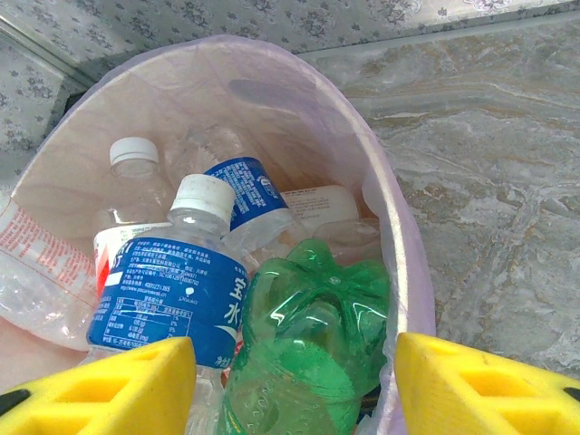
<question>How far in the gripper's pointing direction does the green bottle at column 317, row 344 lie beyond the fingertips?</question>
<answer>Roughly 1.9 centimetres ahead of the tips.</answer>
